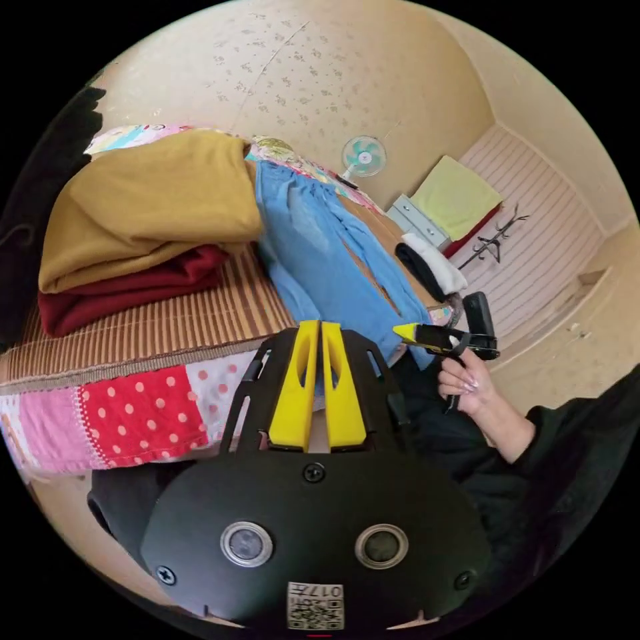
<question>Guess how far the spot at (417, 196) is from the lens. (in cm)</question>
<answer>It's about 210.7 centimetres away.</answer>
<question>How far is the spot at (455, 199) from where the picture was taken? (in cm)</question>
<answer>The spot at (455, 199) sits about 176.0 centimetres away.</answer>
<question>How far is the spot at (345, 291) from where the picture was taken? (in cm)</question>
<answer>I'd say 41.1 centimetres.</answer>
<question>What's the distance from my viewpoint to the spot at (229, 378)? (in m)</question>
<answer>The spot at (229, 378) sits about 0.199 metres away.</answer>
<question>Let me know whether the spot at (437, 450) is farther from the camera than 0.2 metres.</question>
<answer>yes</answer>
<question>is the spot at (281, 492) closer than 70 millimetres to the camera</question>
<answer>yes</answer>
